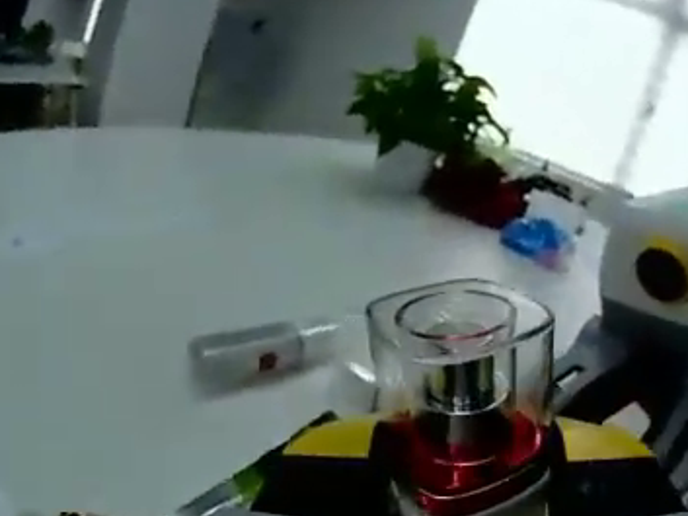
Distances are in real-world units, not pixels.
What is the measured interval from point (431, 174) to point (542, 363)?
101.8cm

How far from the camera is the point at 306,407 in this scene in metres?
0.277

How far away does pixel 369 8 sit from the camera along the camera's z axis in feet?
7.683

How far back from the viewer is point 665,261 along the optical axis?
0.364ft

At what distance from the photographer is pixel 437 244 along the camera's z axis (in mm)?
691

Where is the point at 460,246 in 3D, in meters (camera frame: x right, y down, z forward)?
(0.209, -0.021, 0.718)

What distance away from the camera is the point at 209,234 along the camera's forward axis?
49.7 cm

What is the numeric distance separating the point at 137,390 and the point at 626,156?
227.6cm

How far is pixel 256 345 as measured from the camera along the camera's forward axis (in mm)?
291

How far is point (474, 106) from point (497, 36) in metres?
1.550

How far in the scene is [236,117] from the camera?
3045mm

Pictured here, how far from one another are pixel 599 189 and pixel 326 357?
6.813 feet

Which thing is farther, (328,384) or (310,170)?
(310,170)

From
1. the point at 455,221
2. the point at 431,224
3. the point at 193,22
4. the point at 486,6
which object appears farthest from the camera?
the point at 193,22

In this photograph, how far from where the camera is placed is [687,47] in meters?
1.390

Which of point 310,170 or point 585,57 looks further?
point 585,57

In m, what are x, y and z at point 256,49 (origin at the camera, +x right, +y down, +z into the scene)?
(-0.759, -1.550, 2.842)

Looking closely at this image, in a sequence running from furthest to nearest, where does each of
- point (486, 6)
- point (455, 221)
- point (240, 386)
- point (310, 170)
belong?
point (486, 6), point (310, 170), point (455, 221), point (240, 386)

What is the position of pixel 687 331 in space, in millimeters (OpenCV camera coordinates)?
(124, 30, 112)

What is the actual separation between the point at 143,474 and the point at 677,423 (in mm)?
258

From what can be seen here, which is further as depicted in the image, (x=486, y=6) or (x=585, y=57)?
(x=486, y=6)

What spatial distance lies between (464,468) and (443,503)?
1.0 cm

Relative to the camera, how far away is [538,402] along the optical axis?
84 millimetres
